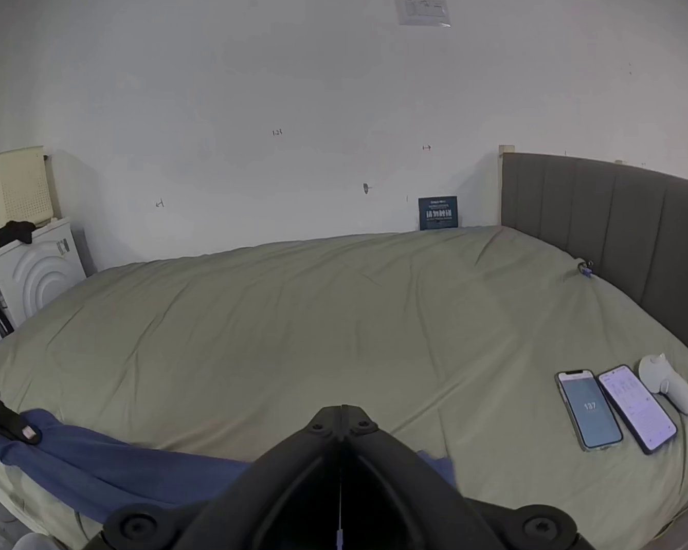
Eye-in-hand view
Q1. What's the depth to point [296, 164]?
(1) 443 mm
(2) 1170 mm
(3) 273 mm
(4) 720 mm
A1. 2

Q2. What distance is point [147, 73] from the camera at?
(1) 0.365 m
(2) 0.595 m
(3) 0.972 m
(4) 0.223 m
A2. 3

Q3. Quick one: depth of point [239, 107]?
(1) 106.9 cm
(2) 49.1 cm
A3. 1

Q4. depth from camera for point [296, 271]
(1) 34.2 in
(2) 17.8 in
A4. 1

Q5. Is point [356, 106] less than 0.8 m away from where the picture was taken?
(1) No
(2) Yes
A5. 1

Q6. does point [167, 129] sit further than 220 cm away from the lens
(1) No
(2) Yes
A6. 1

